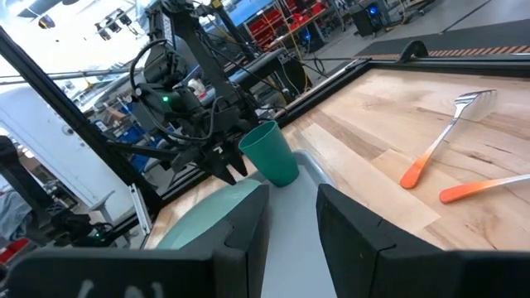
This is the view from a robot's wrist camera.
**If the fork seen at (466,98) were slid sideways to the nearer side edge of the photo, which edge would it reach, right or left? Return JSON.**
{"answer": "right"}

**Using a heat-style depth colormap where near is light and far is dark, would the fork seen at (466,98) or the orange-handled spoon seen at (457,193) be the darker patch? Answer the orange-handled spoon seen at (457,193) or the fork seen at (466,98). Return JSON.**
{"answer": "the fork"}

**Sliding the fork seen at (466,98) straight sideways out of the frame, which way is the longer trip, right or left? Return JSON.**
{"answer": "left"}

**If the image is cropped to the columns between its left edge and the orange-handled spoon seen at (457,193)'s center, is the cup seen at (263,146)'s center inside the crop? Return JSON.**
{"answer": "yes"}

